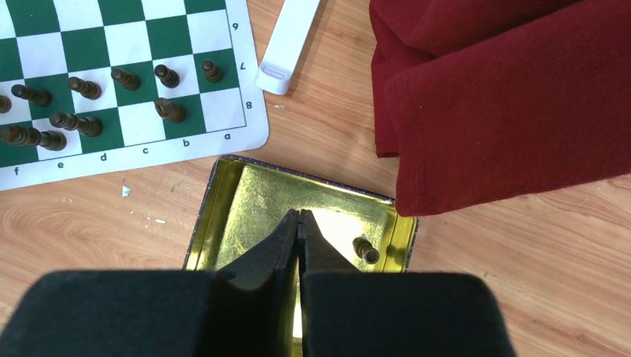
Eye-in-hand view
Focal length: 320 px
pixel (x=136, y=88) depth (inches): 11.3
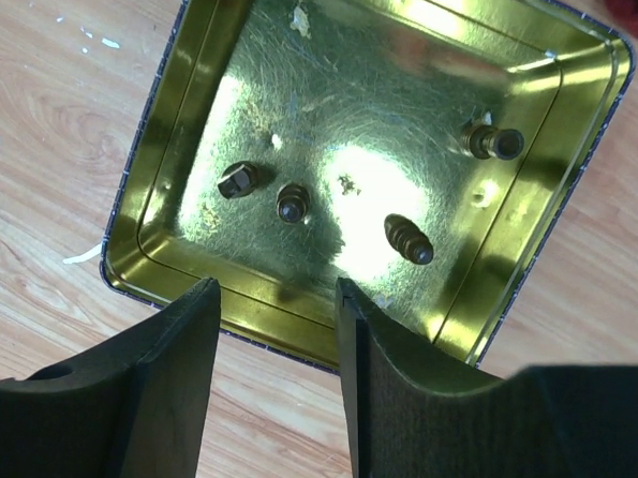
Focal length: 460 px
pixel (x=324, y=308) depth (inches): 9.9
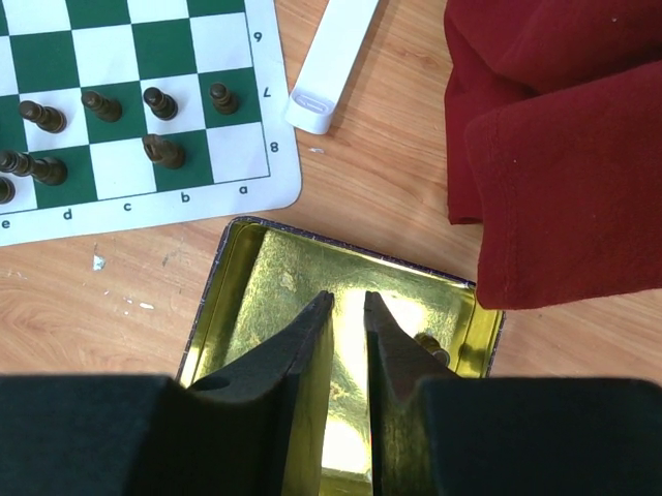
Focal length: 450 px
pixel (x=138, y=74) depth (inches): 11.7
